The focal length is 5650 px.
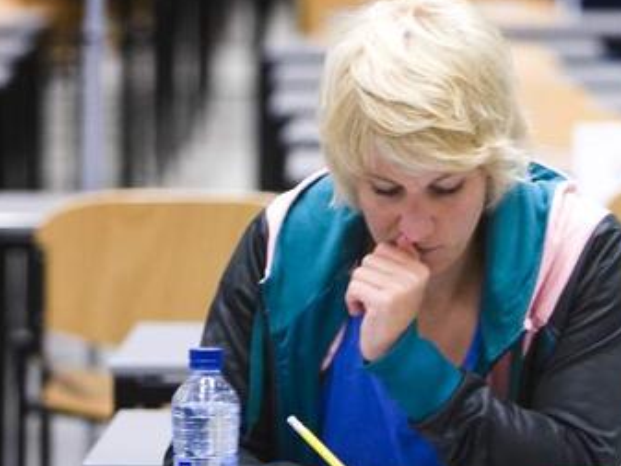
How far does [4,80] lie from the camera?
45.9ft

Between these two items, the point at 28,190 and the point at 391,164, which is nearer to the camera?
the point at 391,164

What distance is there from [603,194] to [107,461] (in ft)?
11.3

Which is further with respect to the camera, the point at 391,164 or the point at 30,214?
the point at 30,214

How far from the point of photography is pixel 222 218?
9060 mm

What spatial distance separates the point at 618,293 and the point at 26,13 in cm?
1142

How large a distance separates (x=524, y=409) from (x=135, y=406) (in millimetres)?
2095

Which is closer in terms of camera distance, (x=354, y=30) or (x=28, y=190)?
(x=354, y=30)

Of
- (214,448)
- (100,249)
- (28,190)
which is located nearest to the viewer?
(214,448)

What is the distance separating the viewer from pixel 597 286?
18.3ft

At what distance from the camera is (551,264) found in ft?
18.3

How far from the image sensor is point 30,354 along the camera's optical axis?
373 inches

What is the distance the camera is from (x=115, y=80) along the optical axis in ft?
85.4

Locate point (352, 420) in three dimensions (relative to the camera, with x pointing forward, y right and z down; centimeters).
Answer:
(559, 4, 19)

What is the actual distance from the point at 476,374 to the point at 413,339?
0.19 m

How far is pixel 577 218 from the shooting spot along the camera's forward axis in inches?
222

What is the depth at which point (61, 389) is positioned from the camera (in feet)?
31.2

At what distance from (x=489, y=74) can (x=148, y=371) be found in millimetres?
2302

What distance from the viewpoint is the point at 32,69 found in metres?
16.0

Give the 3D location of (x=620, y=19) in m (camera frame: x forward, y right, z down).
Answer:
(16.77, 0.92, -0.63)

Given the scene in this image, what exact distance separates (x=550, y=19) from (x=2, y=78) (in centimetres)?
241

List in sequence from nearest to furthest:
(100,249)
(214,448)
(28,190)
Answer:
1. (214,448)
2. (100,249)
3. (28,190)

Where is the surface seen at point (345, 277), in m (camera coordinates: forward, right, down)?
(5.56, 0.03, 0.04)
